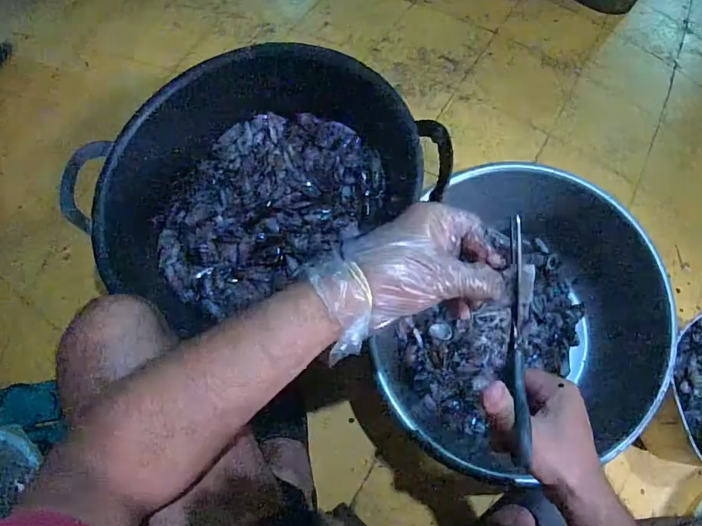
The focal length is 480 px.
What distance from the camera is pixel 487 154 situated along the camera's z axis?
0.85 meters

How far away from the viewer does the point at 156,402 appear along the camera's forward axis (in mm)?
264

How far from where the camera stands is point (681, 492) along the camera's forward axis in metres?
0.62

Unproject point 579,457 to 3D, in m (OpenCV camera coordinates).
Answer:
(0.174, 0.144, 0.309)

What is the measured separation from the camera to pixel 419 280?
31.4cm

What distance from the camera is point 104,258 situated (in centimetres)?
54.9

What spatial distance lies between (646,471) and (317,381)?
0.59 m

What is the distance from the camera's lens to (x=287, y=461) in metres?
0.64

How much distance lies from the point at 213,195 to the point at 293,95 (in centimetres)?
18.7

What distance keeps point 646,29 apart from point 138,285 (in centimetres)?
126.1

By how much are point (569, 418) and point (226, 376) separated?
257mm

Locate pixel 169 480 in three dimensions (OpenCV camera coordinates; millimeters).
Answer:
(-119, 133, 262)

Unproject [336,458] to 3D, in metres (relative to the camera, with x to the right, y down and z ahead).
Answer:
(-0.027, 0.309, 0.708)

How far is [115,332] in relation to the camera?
13.26 inches

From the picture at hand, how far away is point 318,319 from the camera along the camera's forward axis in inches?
12.10

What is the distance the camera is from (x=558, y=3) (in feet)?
3.27
